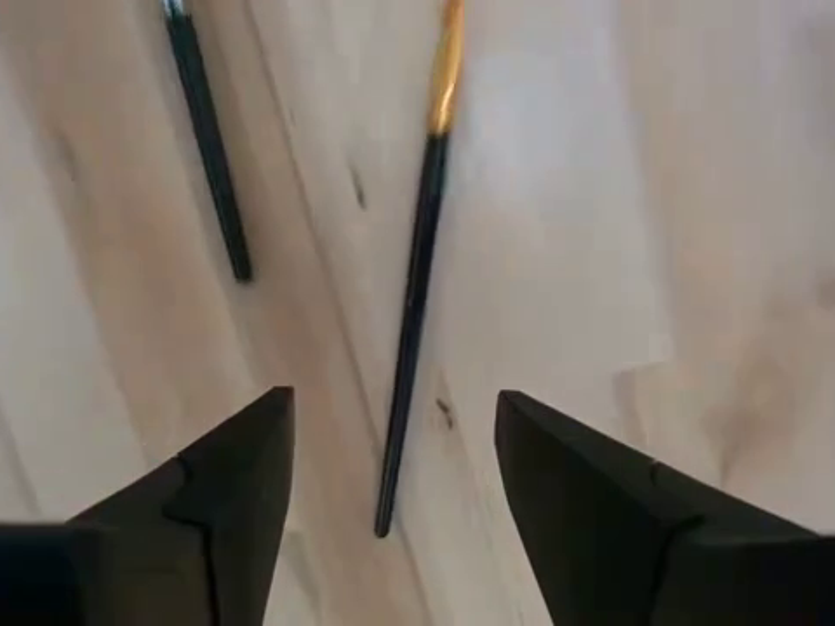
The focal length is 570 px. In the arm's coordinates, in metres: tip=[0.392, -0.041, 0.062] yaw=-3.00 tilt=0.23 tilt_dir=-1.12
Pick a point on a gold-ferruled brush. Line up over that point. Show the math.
Gold-ferruled brush: at (416, 261)
Going straight down, the gripper lands at: (392, 343)
Offset right in the picture ≈ 0.007 m
Offset up in the picture ≈ 0.025 m
Picture right, in the arm's axes = (cos(yaw), sin(yaw)) = (cos(-3.00), sin(-3.00)) = (-0.990, -0.141)
Picture up, in the arm's axes = (-sin(yaw), cos(yaw)) = (0.141, -0.990)
Move = offset right * picture right + offset up * picture up = 0.007 * (-0.990, -0.141) + 0.025 * (0.141, -0.990) = (-0.003, -0.026) m
Target = tip + move = (0.392, -0.041) + (-0.003, -0.026) = (0.389, -0.067) m
Length of the move = sqrt((-0.003)^2 + (-0.026)^2) = 0.026 m
Lined up already (within 0.02 m)? 0.026 >= 0.02, so no
